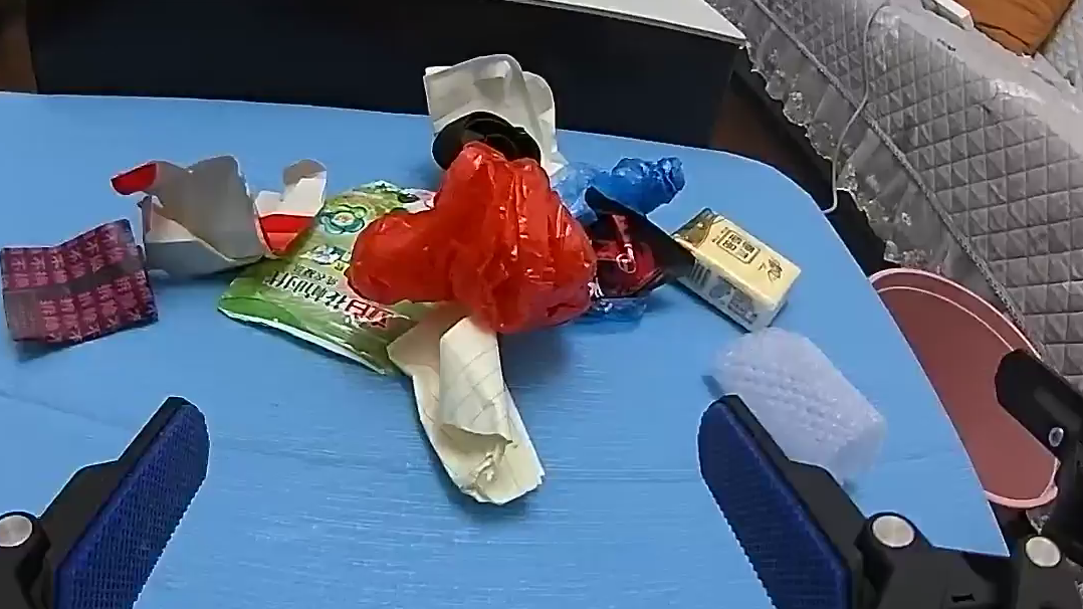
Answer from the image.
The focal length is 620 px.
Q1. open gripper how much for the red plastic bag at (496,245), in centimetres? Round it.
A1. roughly 8 centimetres

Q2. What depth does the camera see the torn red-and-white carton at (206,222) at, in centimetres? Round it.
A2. The depth is 27 centimetres.

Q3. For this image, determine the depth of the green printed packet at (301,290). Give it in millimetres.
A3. Estimated at 289 millimetres.

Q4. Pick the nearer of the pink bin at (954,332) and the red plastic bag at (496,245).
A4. The red plastic bag.

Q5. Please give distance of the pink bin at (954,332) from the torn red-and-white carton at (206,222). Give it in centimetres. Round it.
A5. approx 61 centimetres

